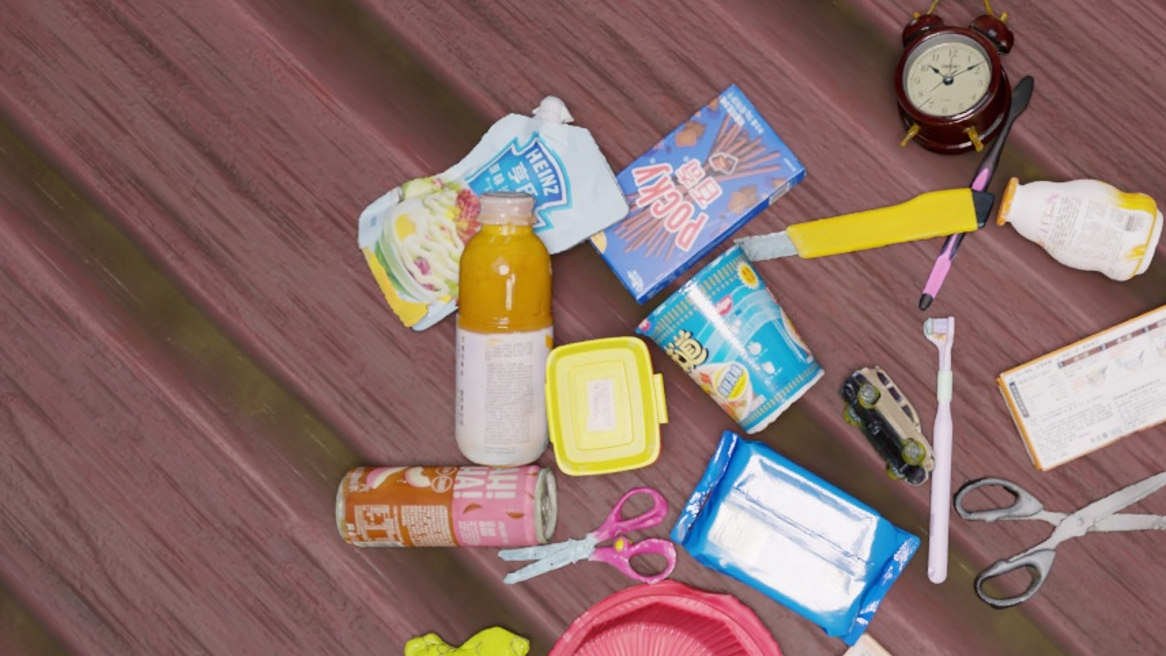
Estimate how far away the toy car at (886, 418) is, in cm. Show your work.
Opposite edges: (848, 375), (929, 478)
True span ≈ 9.2 cm
Span in the image = sqrt((929 - 848)^2 + (478 - 375)^2) = 131 px
Focal length ≈ 1250 px
Distance = focal length * true span / span in the image = 1250 * 9.2 / 131 = 87.8 cm
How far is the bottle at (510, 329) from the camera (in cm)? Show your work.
Opposite edges: (508, 193), (501, 466)
True span ≈ 19.1 cm
Span in the image = sqrt((508 - 501)^2 + (466 - 193)^2) = 273 px
Distance = focal length * true span / span in the image = 1250 * 19.1 / 273 = 87.5 cm
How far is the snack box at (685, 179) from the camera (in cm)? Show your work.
Opposite edges: (604, 260), (772, 128)
True span ≈ 15.8 cm
Span in the image = sqrt((772 - 604)^2 + (260 - 128)^2) = 214 px
Distance = focal length * true span / span in the image = 1250 * 15.8 / 214 = 92.3 cm
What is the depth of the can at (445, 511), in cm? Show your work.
Opposite edges: (334, 510), (557, 507)
True span ≈ 15.9 cm
Span in the image = sqrt((557 - 334)^2 + (510 - 507)^2) = 223 px
Distance = focal length * true span / span in the image = 1250 * 15.9 / 223 = 89.1 cm
